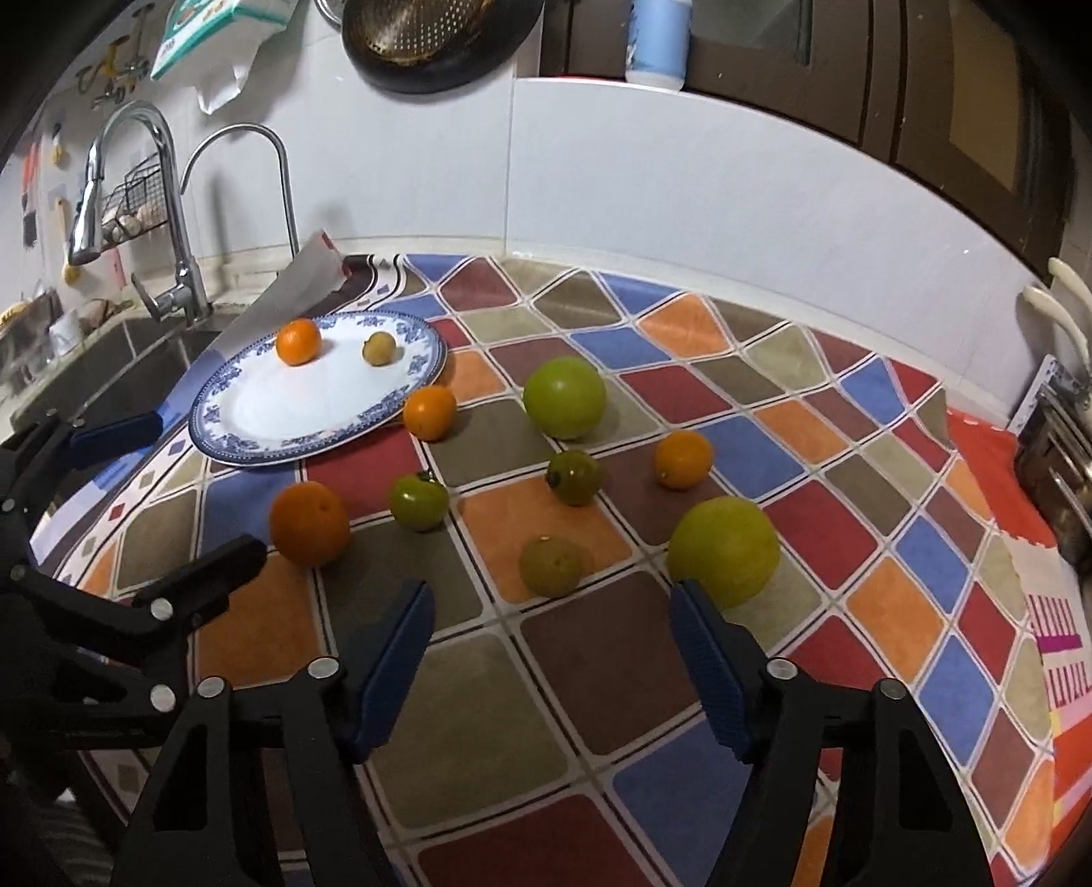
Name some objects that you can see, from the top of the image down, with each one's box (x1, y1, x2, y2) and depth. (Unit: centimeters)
- blue and white plate: [189, 308, 446, 466], 26.5 cm
- orange fruit: [275, 318, 321, 366], 29.4 cm
- small brown fruit: [362, 332, 397, 366], 30.0 cm
- orange fruit: [403, 386, 457, 442], 23.9 cm
- orange fruit: [654, 431, 714, 491], 22.1 cm
- small green fruit: [545, 450, 603, 507], 21.1 cm
- small green fruit: [388, 471, 450, 532], 19.1 cm
- orange fruit: [268, 481, 350, 569], 16.2 cm

